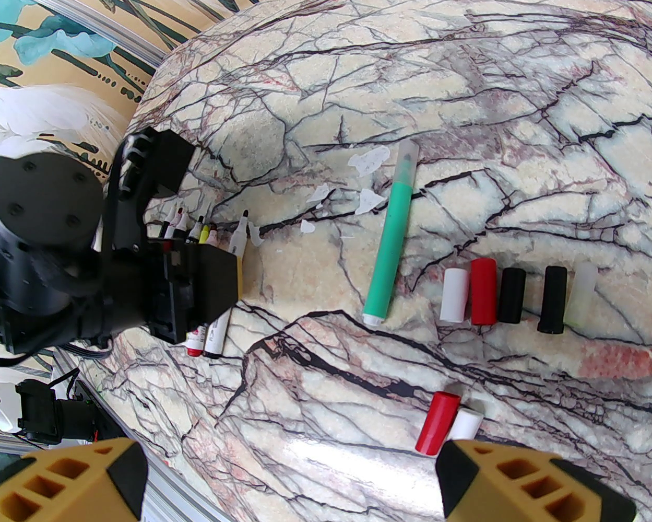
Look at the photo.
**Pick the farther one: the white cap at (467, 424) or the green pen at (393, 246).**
The green pen.

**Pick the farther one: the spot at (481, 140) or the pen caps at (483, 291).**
The spot at (481, 140).

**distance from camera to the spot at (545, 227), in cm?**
18.6 cm.

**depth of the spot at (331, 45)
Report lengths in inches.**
13.3 in.

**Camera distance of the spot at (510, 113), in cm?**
21.4 cm.

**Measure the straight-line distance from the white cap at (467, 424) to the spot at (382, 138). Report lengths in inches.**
8.5 in.

